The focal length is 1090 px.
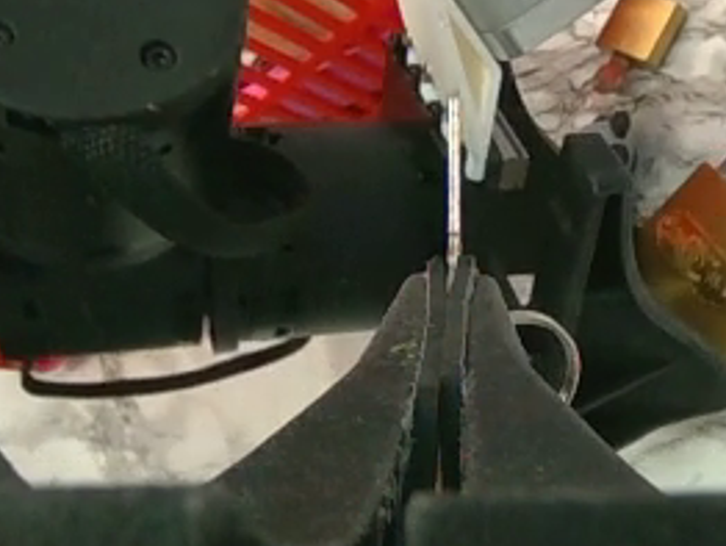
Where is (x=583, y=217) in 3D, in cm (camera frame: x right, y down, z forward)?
(5.1, -1.3, 24.7)

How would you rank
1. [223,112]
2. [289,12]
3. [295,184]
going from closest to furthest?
1. [223,112]
2. [295,184]
3. [289,12]

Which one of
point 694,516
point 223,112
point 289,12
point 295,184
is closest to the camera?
point 694,516

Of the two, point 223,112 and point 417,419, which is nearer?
point 417,419

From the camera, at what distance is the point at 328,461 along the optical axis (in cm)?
8.8

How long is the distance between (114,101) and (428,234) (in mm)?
107

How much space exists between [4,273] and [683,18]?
0.264 meters

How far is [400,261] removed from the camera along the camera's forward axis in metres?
0.276

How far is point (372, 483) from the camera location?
8.2 centimetres

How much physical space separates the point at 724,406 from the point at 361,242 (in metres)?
0.130

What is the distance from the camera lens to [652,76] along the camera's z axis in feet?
1.321

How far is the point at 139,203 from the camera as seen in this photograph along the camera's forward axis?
211 mm

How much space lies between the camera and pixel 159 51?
0.644ft

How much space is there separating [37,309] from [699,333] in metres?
0.176

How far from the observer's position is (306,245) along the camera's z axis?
0.268 m

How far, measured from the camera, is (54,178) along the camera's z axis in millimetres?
208

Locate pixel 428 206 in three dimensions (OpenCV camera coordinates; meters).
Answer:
(0.017, -0.017, 0.275)

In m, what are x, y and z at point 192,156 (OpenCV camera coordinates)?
(-0.032, -0.022, 0.208)

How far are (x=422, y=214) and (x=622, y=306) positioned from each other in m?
0.058

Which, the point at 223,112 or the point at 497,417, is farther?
the point at 223,112

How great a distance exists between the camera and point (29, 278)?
9.94 inches

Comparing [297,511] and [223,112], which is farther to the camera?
[223,112]
